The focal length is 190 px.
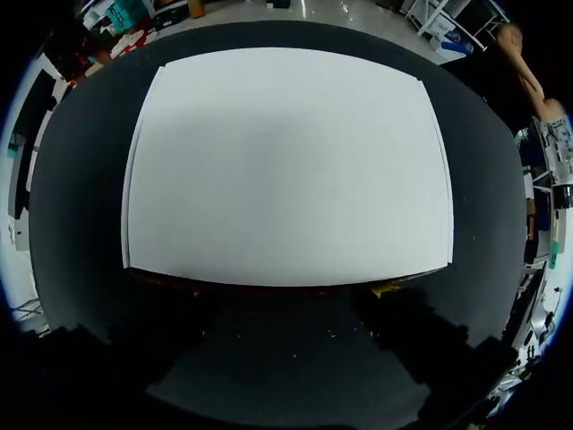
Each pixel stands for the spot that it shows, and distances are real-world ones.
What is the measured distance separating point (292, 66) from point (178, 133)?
0.229ft

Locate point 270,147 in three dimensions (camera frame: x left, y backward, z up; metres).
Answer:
(0.007, -0.078, 0.027)

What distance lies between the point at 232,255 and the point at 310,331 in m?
0.094

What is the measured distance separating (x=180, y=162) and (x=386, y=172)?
9.7cm

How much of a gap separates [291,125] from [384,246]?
0.069 meters

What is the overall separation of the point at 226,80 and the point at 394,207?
0.351ft

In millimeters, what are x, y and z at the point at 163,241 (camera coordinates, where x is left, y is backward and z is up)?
(57, -72, -14)

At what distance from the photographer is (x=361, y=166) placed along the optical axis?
80 millimetres

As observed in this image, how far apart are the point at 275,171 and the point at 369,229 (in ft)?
0.157

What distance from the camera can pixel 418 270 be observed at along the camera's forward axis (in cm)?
7.7

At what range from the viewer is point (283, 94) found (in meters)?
0.080

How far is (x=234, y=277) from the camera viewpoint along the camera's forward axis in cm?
7.3

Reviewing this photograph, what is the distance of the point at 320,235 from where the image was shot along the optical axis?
0.077 metres

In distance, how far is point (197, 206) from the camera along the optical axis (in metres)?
0.075

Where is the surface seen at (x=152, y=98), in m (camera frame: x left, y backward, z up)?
(0.082, -0.078, 0.069)

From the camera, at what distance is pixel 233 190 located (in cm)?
7.6

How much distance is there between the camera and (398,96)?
8.5 cm

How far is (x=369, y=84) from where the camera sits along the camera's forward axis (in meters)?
0.084
